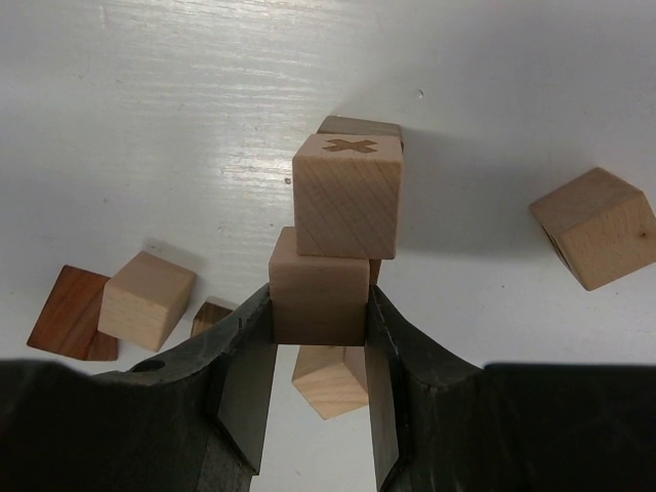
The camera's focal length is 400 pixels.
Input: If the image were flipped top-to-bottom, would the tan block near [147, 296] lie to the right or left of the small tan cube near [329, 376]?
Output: Left.
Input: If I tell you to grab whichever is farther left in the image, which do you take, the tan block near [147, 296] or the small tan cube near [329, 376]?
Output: The tan block.
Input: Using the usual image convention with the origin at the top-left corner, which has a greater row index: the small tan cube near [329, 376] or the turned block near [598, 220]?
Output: The small tan cube.
